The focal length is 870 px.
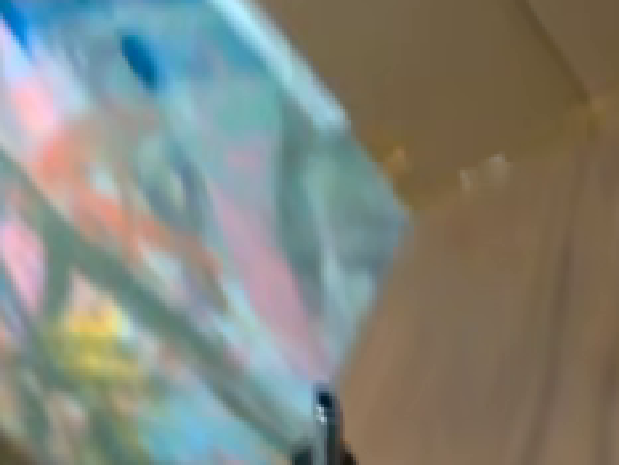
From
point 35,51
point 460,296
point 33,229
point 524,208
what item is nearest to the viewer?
point 460,296

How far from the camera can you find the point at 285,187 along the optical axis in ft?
3.062

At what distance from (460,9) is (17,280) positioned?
81.0 centimetres

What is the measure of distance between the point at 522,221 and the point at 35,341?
908mm

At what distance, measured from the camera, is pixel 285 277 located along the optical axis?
102.2 centimetres

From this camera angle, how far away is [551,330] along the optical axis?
0.542m

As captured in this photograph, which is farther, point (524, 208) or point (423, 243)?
point (423, 243)

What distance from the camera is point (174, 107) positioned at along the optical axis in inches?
36.40

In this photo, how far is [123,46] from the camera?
2.953ft

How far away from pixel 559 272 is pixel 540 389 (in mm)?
110

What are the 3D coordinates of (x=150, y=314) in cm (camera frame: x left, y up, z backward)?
(21.9, -11.4, -117.9)

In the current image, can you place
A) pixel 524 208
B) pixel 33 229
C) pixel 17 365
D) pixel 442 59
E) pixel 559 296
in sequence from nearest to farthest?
pixel 559 296, pixel 524 208, pixel 442 59, pixel 33 229, pixel 17 365

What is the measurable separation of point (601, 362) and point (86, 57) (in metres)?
0.651

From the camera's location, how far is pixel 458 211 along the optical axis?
77.1cm

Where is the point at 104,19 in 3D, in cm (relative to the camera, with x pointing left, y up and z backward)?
(20.7, 21.4, -88.7)

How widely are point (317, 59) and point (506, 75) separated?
0.172 metres

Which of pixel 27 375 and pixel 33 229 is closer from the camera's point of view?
pixel 33 229

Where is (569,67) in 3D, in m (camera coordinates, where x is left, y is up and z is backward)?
(-0.210, 0.132, -0.709)

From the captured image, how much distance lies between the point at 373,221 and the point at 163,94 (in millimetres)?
258

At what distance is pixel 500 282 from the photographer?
63.1 centimetres

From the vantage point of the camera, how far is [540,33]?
699 mm

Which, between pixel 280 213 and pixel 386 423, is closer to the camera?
pixel 386 423

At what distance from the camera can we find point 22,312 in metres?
1.305
